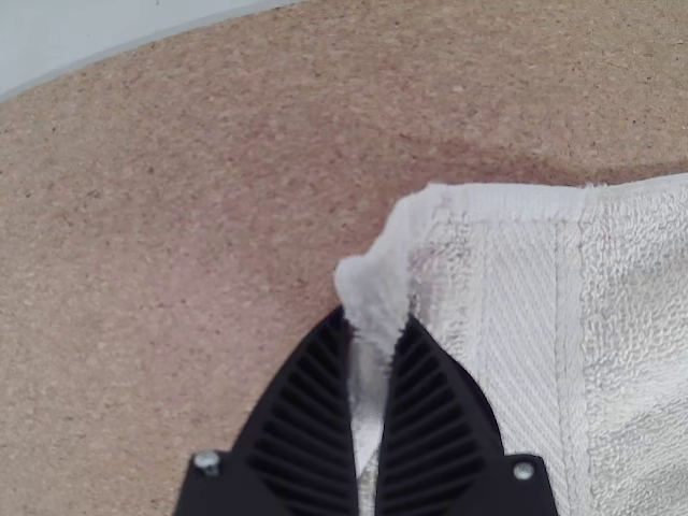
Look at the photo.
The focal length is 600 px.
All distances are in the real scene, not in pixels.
How far is the spot at pixel (448, 109) located from the spot at pixel (188, 225)? Reply in plain English. -> From the spot at pixel (448, 109) to the spot at pixel (188, 225) it is 0.061 meters.
Tell me how far into the scene the spot at pixel (521, 258) sits, measured from the camera. Reply in plain English. -> The depth of the spot at pixel (521, 258) is 0.125 meters.
Work out how far the spot at pixel (448, 109) is from the camera's viewpoint. Reply in plain English. -> The camera sees the spot at pixel (448, 109) at a depth of 0.122 meters.
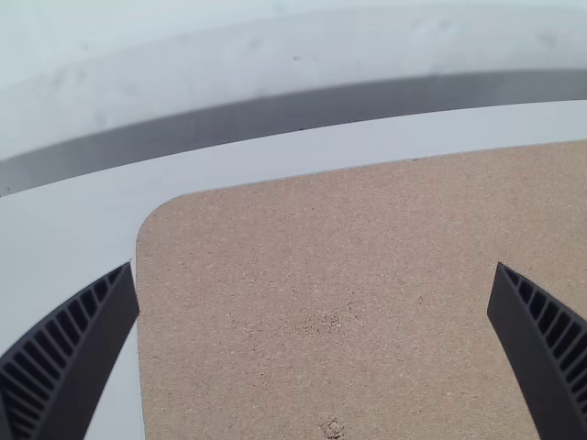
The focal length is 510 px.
How far is the spot at pixel (169, 278) located from the spot at pixel (426, 227)? Reply in plain English. -> From the spot at pixel (169, 278) to the spot at pixel (426, 227) it is 0.185 meters.
Tell me how far into the scene the spot at pixel (409, 192) sits, measured from the camera. Reply in plain English. -> The depth of the spot at pixel (409, 192) is 0.369 meters.
Work out how far the spot at pixel (354, 360) is from the camera's viewpoint. Reply in plain English. -> The camera sees the spot at pixel (354, 360) at a depth of 0.306 meters.
